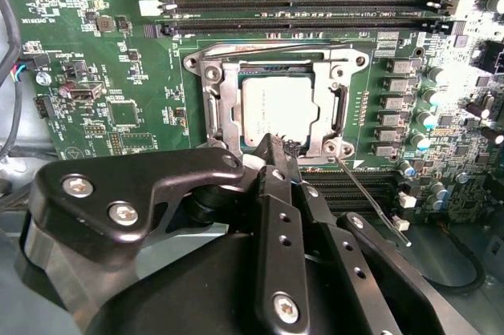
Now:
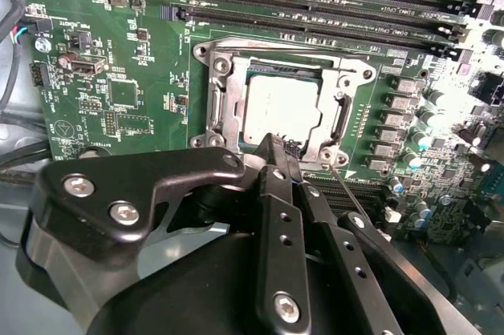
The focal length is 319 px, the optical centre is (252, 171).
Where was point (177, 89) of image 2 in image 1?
[174, 102]
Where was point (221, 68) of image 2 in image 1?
[213, 76]
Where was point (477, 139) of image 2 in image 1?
[486, 111]
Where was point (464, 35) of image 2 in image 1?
[454, 6]
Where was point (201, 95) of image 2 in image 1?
[197, 105]
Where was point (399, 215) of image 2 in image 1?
[414, 199]
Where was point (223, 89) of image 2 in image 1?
[218, 96]
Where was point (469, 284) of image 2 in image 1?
[499, 263]
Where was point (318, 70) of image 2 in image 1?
[309, 64]
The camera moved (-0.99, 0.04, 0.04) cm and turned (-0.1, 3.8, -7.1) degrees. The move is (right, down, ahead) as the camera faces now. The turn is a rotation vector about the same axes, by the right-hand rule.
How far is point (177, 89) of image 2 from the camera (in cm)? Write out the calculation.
Match in image 1: (174, 102)
Lens distortion: small
Without the rotation = (174, 102) rotated by (0.1, -3.8, 7.1) degrees = (161, 90)
Shift in x = 161 - 177 = -16 px
Pixels from centre = 161 - 252 = -91 px
Depth = (focal length * move right - pixels from centre * move ahead) / shift = (319 * (-0.99) - (-91) * 0.04) / (-16) = (-315.81 - (-3.64)) / (-16) = -312.17 / (-16) = 19.5 cm
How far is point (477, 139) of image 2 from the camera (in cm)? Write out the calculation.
Match in image 1: (486, 111)
Lens distortion: small
Without the rotation = (486, 111) rotated by (0.1, -3.8, 7.1) degrees = (460, 140)
Shift in x = 460 - 477 = -17 px
Pixels from centre = 460 - 252 = 208 px
Depth = (focal length * move right - pixels from centre * move ahead) / shift = (319 * (-0.99) - 208 * 0.04) / (-17) = (-315.81 - 8.32) / (-17) = -324.13 / (-17) = 19.1 cm
